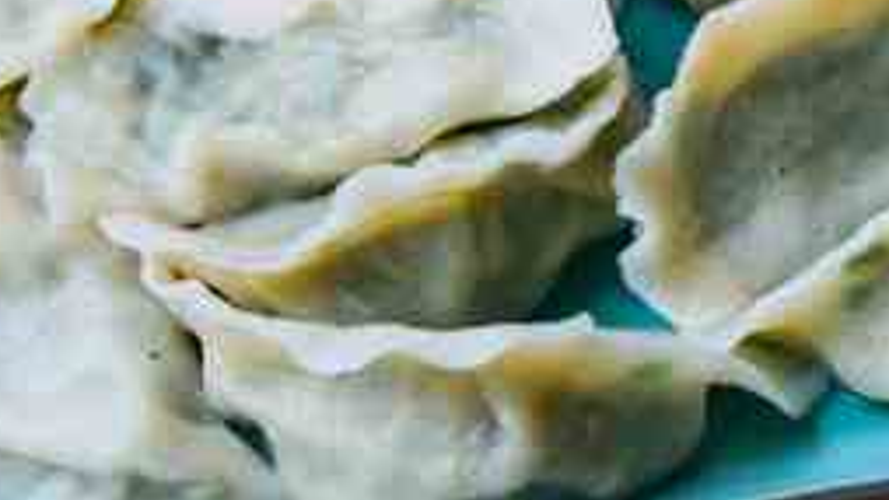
Looking at this photo, what's the depth of pixel (526, 145), in centimeters? Just the number. 66.4
distance pixel (887, 236) and the steamed dumpling near (463, 407)
I need it in centimeters. Just the number. 5.7
How much distance lies between pixel (526, 145) and pixel (82, 211), point to point, in centimeters? Just the number. 5.8
does the steamed dumpling near (463, 407) sit further than 30 centimeters away from the lens
(Y/N) Y
If I'm looking through this camera, how far away is pixel (232, 166), in centimeters? Just the number. 66.9
